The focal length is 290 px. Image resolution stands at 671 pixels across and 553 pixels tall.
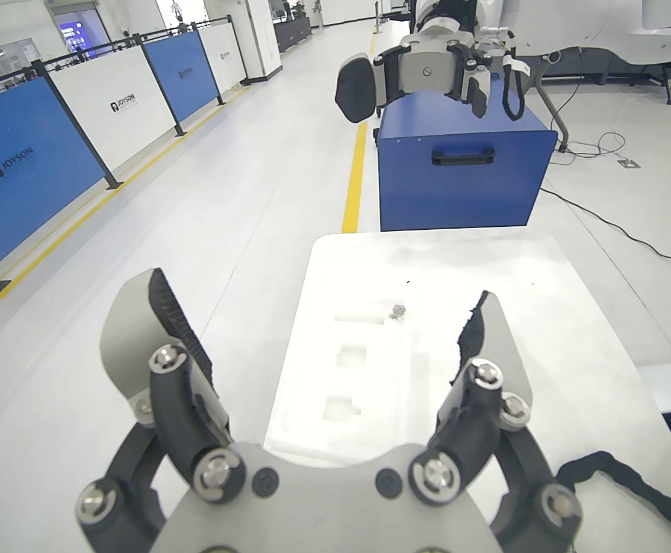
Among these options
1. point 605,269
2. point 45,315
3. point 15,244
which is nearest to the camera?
point 605,269

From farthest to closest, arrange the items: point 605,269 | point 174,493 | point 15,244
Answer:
1. point 15,244
2. point 605,269
3. point 174,493

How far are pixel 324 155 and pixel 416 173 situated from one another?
6.844ft

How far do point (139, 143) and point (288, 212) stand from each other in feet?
8.15

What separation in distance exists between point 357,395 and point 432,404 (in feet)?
0.40

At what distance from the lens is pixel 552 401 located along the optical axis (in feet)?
1.40

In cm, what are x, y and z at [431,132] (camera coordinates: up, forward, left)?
(35.3, 70.1, -23.5)

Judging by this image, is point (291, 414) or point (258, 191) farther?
point (258, 191)

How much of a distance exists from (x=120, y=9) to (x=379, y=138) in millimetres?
7020

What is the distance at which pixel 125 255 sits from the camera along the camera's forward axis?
1.96 m

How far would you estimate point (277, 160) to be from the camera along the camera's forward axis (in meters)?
2.70

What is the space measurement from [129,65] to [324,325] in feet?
13.37

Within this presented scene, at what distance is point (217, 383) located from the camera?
3.910 ft

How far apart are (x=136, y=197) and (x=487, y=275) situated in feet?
9.93

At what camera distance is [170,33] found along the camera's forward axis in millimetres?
3605

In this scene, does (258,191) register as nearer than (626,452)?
No

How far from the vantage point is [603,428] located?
0.39m

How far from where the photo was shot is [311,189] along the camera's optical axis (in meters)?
2.23

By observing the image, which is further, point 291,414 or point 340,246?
point 340,246

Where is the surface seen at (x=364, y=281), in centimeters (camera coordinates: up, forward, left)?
(-1.1, 66.3, -6.5)

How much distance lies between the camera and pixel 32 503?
91.1 centimetres

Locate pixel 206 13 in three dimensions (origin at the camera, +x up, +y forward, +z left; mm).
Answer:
(4613, 4772, 2259)

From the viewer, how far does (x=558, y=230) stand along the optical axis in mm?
1585
